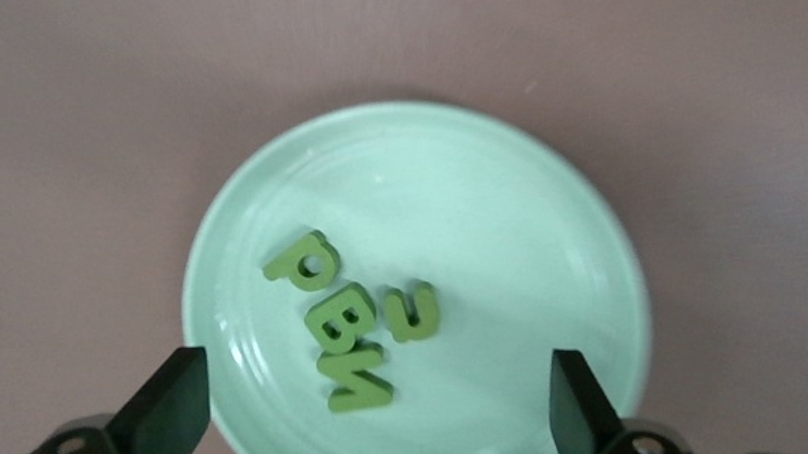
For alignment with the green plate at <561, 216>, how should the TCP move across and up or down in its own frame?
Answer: Right 7.1 cm / up 3.2 cm
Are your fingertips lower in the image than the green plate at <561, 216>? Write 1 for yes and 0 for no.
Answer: 1
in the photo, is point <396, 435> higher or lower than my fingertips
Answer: Lower
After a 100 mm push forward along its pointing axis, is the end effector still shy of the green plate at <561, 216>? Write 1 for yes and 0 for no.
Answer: 0
